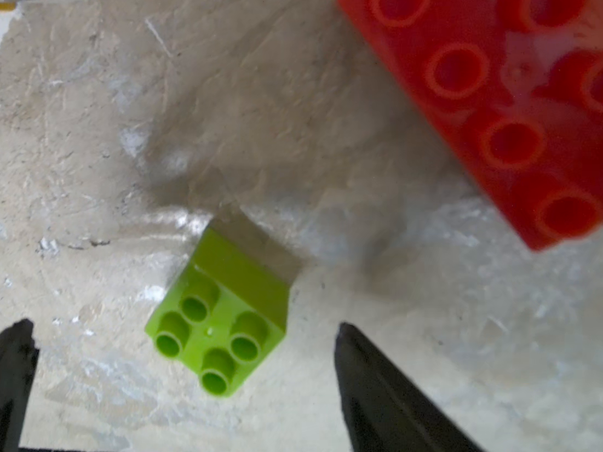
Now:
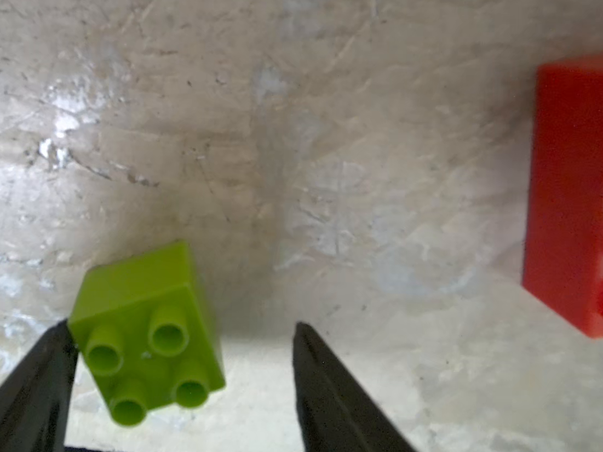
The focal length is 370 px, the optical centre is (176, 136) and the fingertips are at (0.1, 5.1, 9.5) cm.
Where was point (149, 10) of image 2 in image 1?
[47, 136]
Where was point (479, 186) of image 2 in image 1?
[355, 131]
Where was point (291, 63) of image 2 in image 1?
[138, 120]
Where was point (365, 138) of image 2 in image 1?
[223, 142]
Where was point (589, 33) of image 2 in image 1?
out of view
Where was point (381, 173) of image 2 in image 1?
[255, 163]
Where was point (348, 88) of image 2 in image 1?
[186, 114]
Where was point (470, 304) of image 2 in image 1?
[439, 248]
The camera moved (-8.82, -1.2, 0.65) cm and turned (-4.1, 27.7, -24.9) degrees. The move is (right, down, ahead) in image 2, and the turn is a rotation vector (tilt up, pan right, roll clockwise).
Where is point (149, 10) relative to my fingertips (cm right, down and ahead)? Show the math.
Match in image 1: (47, 136)
Lens distortion: small
Without the rotation = (47, 136) rotated by (4.1, -27.7, 24.9) degrees = (-189, -19)
Shift in x = -189 - 149 = -338 px
Pixels from centre = -189 - 176 = -365 px
Depth = (focal length * move right - pixels from centre * move ahead) / shift = (370 * (-8.82) - (-365) * 0.65) / (-338) = (-3263.4 - (-237.25)) / (-338) = -3026.15 / (-338) = 9.0 cm
Right of the camera ≈ -0.7 cm
Down from the camera ≈ -2.8 cm
Offset = (right, down, depth) - fingertips = (-0.7, -2.8, 9.0) - (0.1, 5.1, 9.5) = (-0.8, -7.9, -0.5) cm
If I closed now, would that point be between the fingertips? no
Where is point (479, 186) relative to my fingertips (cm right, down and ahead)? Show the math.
Match in image 1: (355, 131)
Lens distortion: small
Without the rotation = (355, 131) rotated by (4.1, -27.7, 24.9) degrees = (161, 138)
Shift in x = 161 - 479 = -318 px
Pixels from centre = 161 - 176 = -15 px
Depth = (focal length * move right - pixels from centre * move ahead) / shift = (370 * (-8.82) - (-15) * 0.65) / (-318) = (-3263.4 - (-9.75)) / (-318) = -3253.65 / (-318) = 10.2 cm
Right of the camera = (x - centre x) * depth / focal length = (479 - 176) * 10.2 / 370 = 8.4 cm
Down from the camera = (y - centre y) * depth / focal length = (186 - 136) * 10.2 / 370 = 1.4 cm
Offset = (right, down, depth) - fingertips = (8.4, 1.4, 10.2) - (0.1, 5.1, 9.5) = (8.3, -3.7, 0.7) cm
If I closed now, would that point be between the fingertips? no
